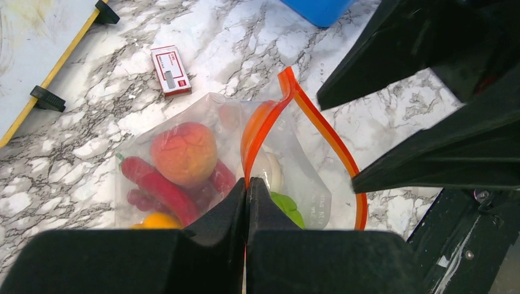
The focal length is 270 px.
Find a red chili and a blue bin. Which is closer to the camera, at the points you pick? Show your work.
Red chili: at (178, 200), depth ≈ 26.8 cm
Blue bin: at (324, 15), depth ≈ 43.5 cm
Depths: 26.8 < 43.5
Answer: red chili
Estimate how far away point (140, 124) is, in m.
0.343
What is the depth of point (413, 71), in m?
0.174
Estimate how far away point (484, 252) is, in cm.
37.8
